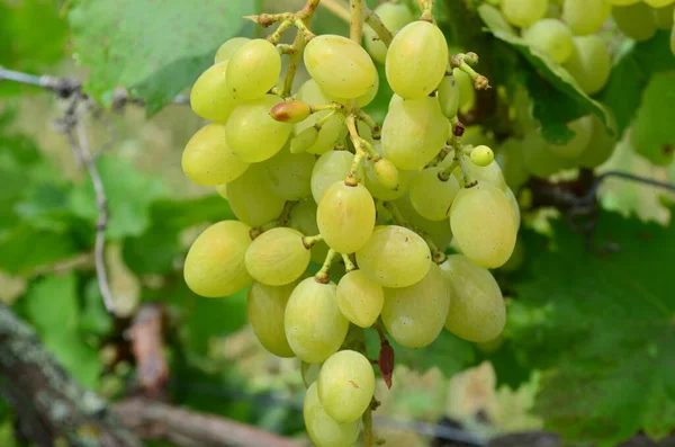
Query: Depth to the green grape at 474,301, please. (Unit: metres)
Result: 0.289 metres, roughly.
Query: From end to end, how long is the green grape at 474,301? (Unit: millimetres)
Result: 24 millimetres, roughly.
